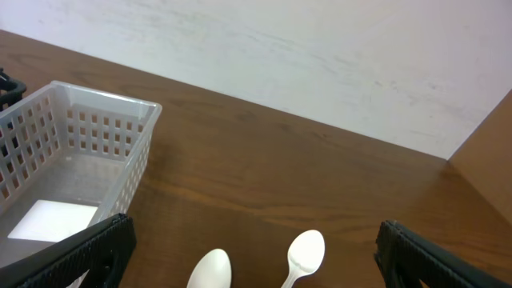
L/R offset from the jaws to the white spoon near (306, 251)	6.0 cm to the right.
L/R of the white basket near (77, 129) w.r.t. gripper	Left.
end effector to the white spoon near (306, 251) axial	14.6 cm.
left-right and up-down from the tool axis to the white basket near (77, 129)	21.8 cm to the left; 4.5 cm down.
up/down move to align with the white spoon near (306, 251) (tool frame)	16.4 cm down.
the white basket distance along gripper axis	22.2 cm.
